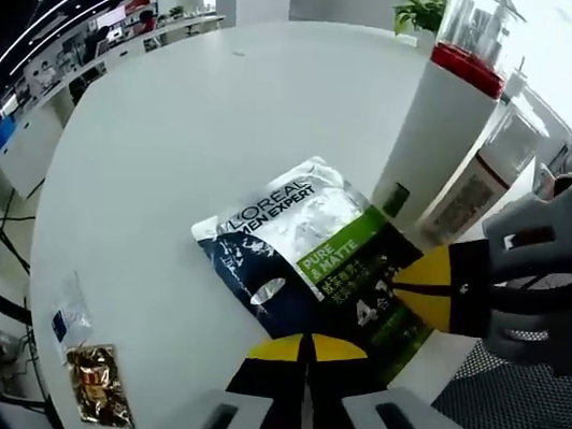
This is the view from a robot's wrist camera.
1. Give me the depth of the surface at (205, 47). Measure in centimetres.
48.7 centimetres
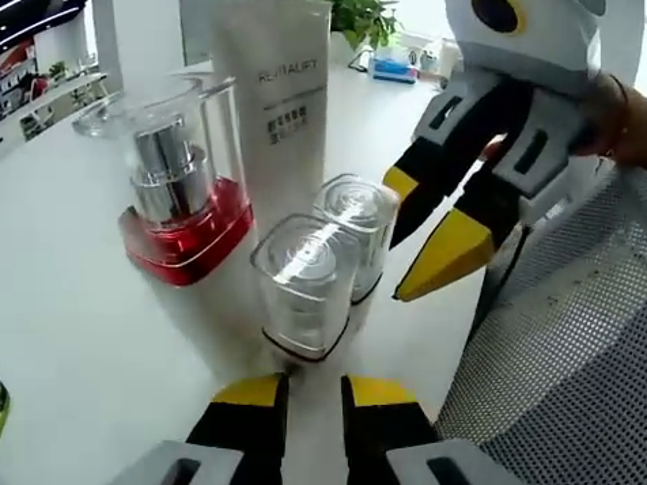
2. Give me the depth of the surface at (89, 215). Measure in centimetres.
26.2 centimetres
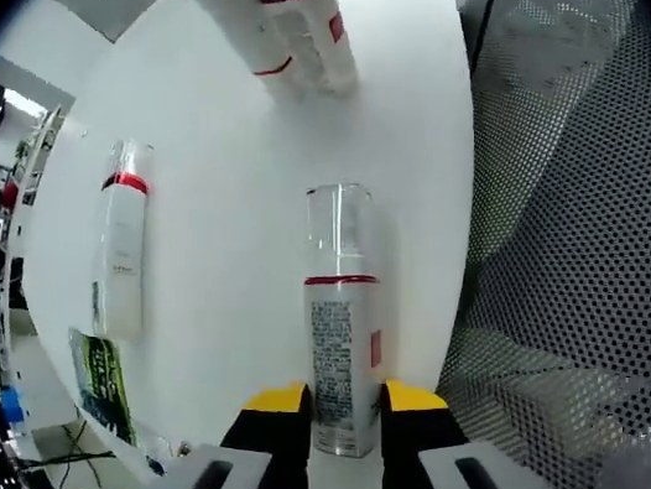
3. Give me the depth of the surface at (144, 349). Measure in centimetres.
16.0 centimetres
